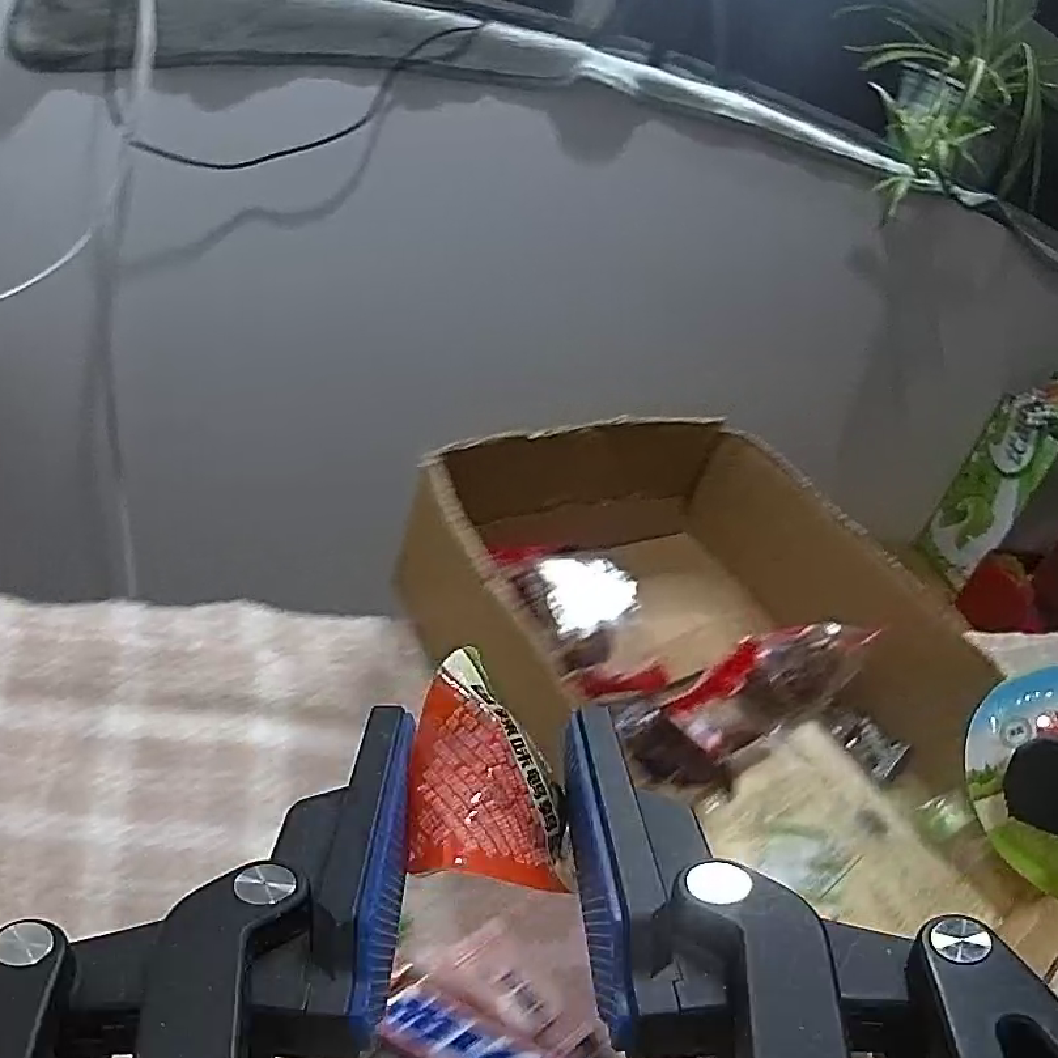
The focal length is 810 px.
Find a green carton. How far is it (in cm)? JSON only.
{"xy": [1015, 471], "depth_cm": 83.4}
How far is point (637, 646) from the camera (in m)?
0.318
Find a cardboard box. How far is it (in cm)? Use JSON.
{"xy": [820, 523], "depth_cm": 33.4}
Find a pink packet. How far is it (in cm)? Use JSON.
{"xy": [506, 977], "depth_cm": 20.0}
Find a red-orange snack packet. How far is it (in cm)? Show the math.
Pixel: (484, 790)
Endpoints: (411, 769), (546, 769)
Size in the image = 546 - 411 = 135 px
True size: about 1.9 cm
Distance = focal length * true size / size in the image = 810 * 1.9 / 135 = 11.4 cm
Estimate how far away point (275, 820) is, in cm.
22.3
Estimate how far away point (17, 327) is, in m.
0.576
